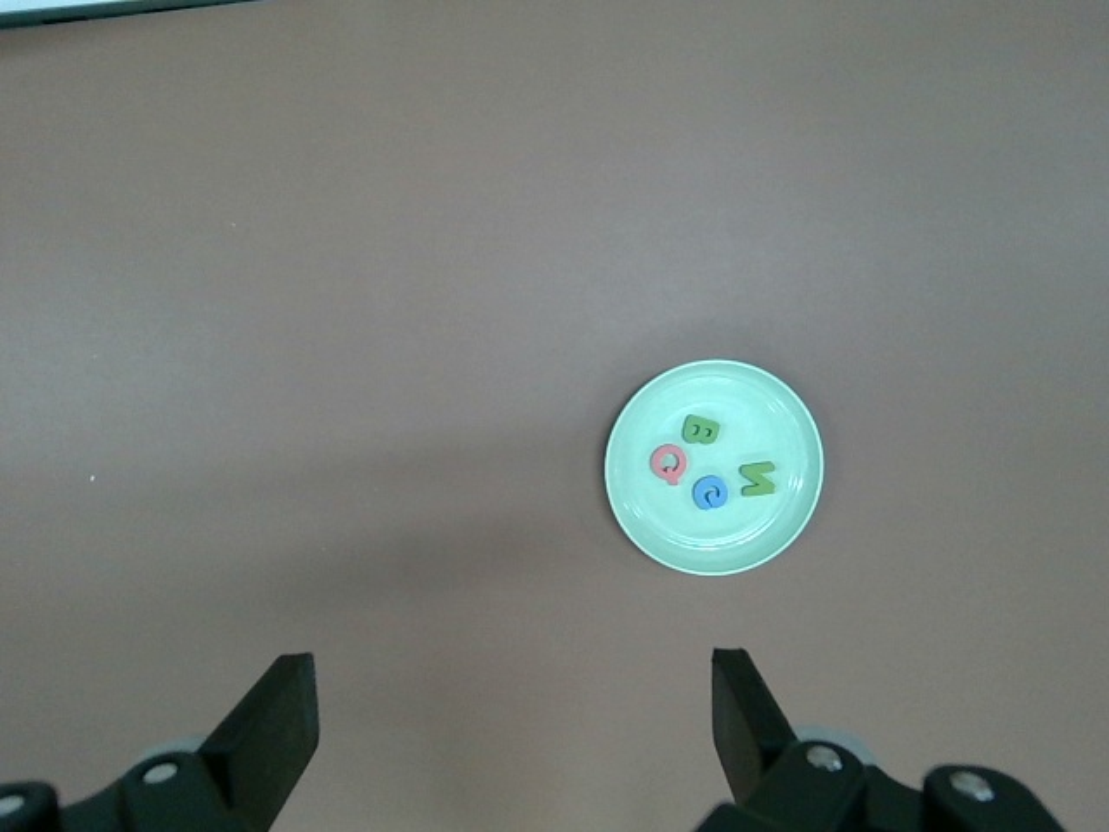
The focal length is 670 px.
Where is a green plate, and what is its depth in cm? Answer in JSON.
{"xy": [714, 458], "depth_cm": 62.5}
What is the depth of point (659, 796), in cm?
66.1
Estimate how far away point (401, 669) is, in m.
0.656
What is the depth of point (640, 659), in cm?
64.8
